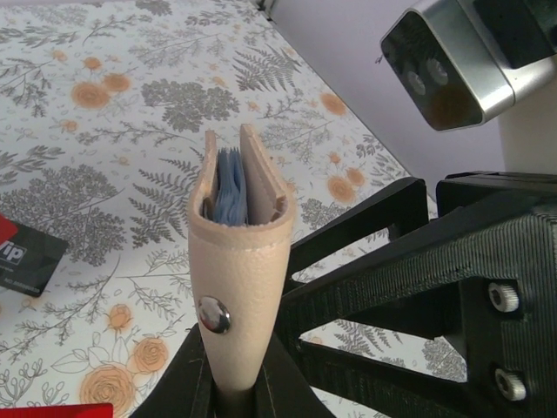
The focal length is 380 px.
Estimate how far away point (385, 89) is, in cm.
62.5
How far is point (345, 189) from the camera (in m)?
0.495
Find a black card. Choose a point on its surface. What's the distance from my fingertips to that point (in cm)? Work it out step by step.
Where the fingertips would meet: at (234, 344), depth ≈ 9.5 cm
Black card: at (18, 266), depth ≈ 29.9 cm
Forward = object depth − fingertip depth = 29.9 − 9.5 = 20.4 cm
Right of the fingertips ≈ -16.9 cm
Down from the fingertips ≈ 1.2 cm
Distance = √(forward² + right² + down²) = √(20.4² + (-16.9)² + 1.2²) = 26.5 cm
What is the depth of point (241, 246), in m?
0.056
